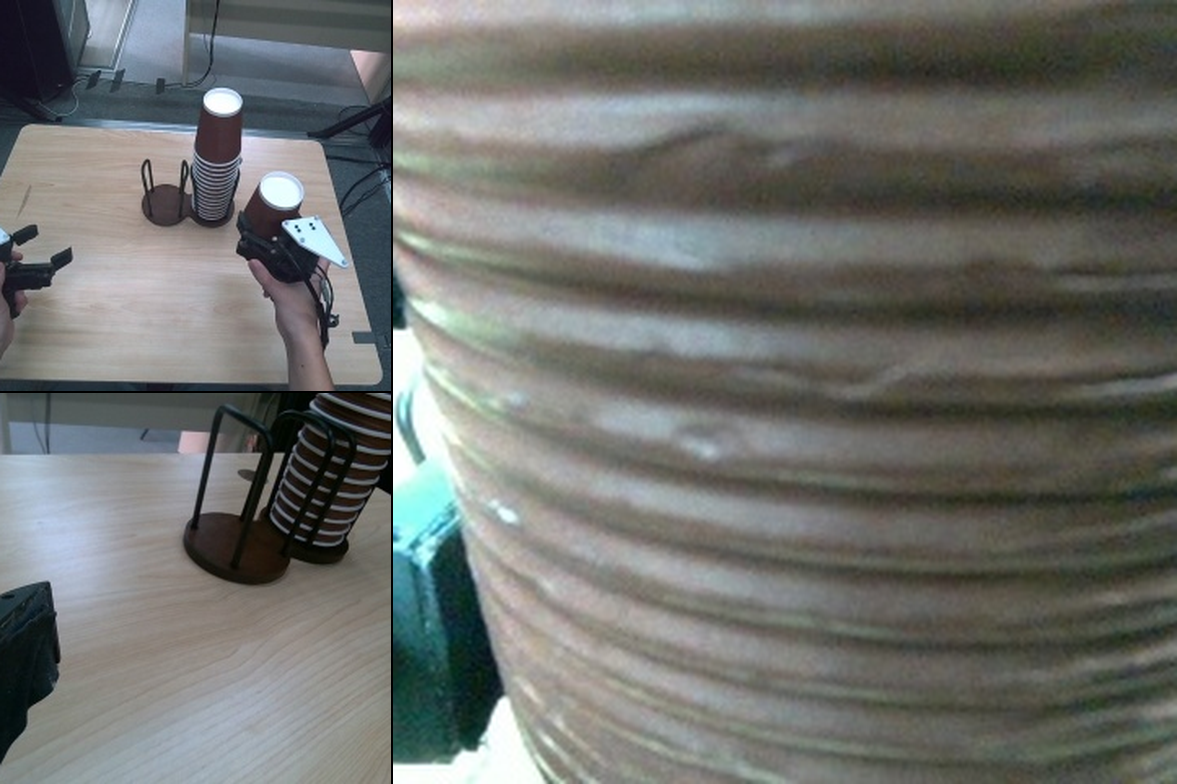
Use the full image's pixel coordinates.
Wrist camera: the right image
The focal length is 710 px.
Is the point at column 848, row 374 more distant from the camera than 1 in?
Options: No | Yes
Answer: Yes
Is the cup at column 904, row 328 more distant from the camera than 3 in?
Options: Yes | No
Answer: No
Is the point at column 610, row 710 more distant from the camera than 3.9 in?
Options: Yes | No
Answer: No
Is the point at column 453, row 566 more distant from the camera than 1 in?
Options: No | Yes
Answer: Yes
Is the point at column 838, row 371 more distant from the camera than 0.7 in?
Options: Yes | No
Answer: Yes
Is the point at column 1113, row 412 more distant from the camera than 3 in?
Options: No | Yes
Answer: No
